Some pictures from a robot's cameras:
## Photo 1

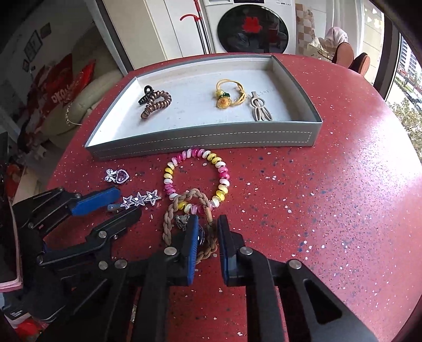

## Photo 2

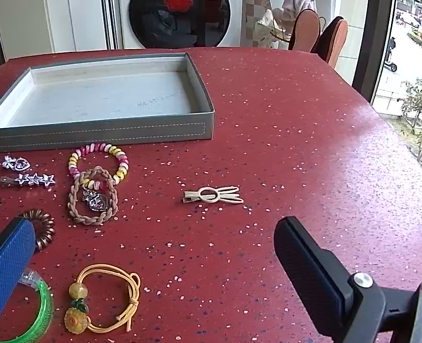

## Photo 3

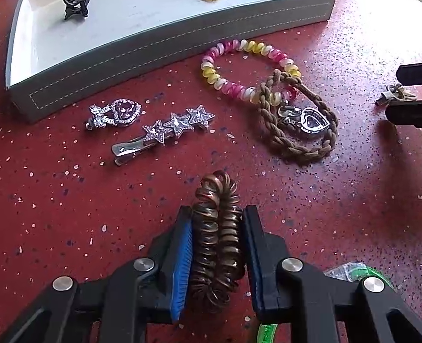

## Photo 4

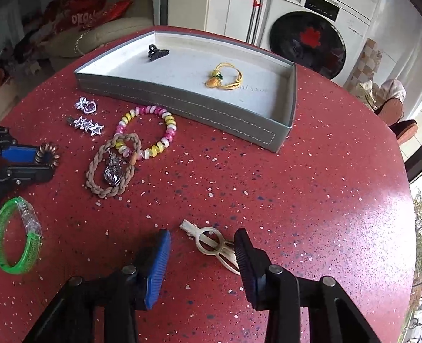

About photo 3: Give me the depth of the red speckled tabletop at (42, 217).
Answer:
Estimated at 0.130 meters.
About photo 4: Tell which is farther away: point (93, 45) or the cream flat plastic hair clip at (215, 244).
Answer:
Point (93, 45) is farther.
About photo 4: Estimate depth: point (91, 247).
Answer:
Somewhere near 0.111 meters.
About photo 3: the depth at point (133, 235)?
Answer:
Point (133, 235) sits about 0.129 meters away.
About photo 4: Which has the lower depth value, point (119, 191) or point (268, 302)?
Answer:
It's point (268, 302).
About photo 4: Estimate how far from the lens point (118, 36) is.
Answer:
The camera is 0.749 meters from point (118, 36).
